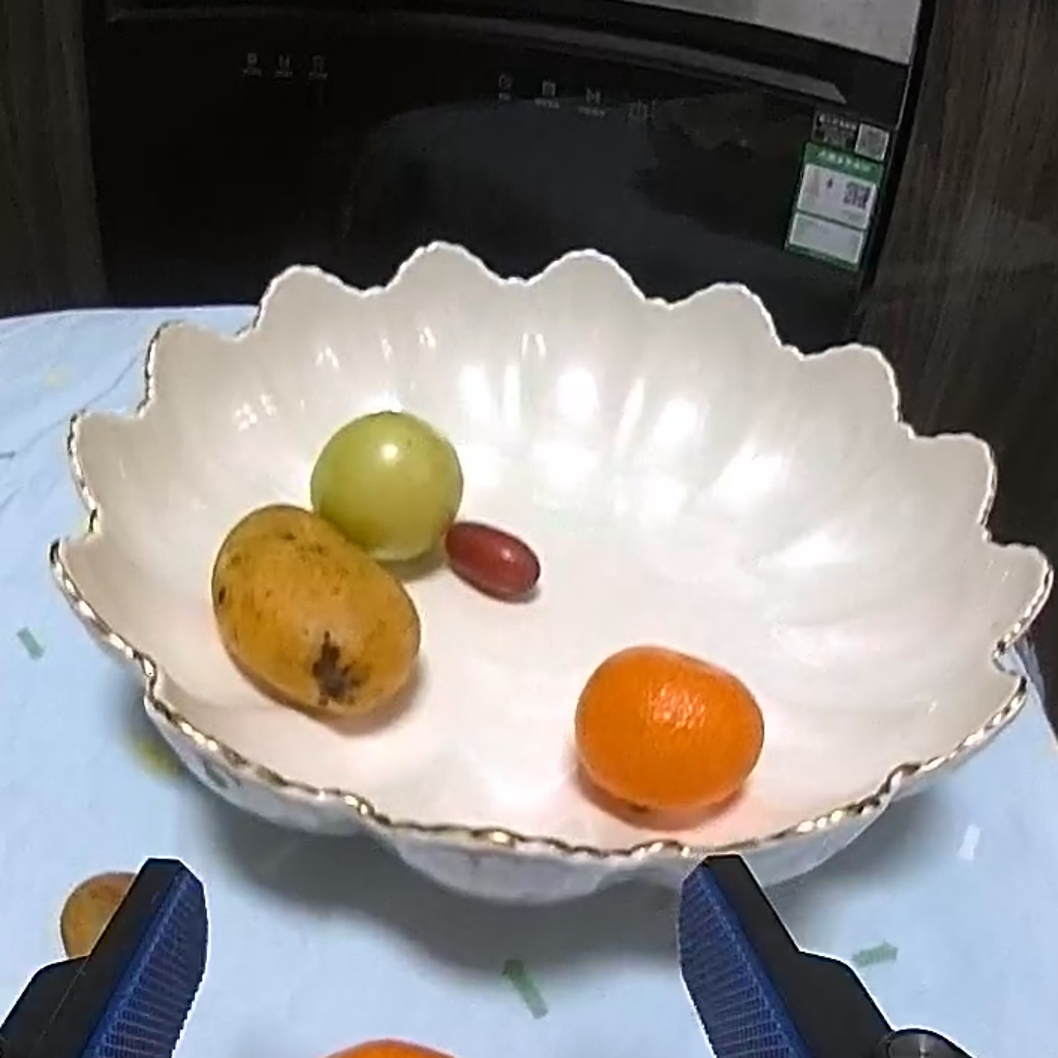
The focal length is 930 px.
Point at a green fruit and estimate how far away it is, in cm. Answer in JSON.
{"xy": [385, 483], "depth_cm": 27.5}
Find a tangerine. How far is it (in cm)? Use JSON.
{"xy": [666, 727], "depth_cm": 21.2}
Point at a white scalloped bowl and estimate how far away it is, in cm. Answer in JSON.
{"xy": [727, 435], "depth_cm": 33.5}
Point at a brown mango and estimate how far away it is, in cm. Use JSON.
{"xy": [313, 630], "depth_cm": 23.2}
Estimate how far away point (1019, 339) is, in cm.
42.1
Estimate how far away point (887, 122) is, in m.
0.39
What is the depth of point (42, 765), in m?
0.24
